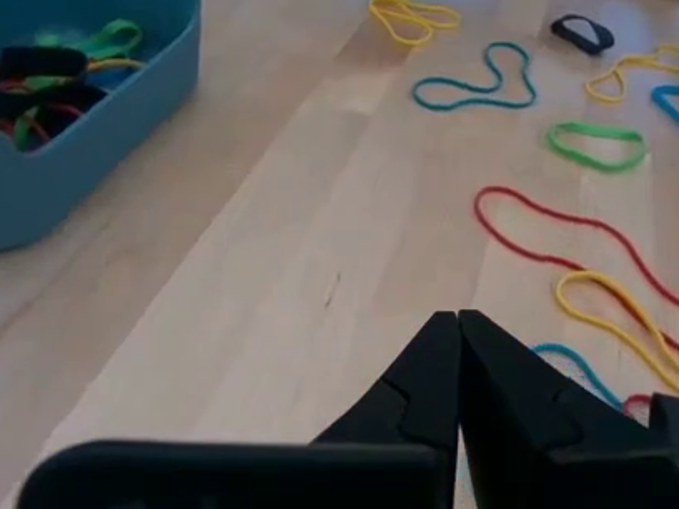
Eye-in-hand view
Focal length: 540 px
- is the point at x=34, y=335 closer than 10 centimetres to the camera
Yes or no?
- no
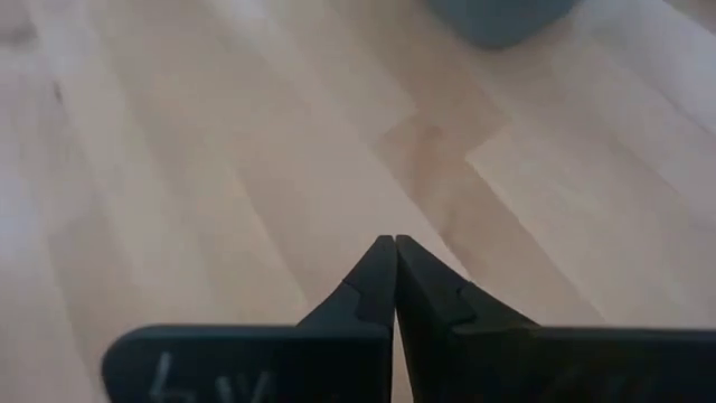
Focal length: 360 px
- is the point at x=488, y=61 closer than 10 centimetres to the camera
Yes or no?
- no
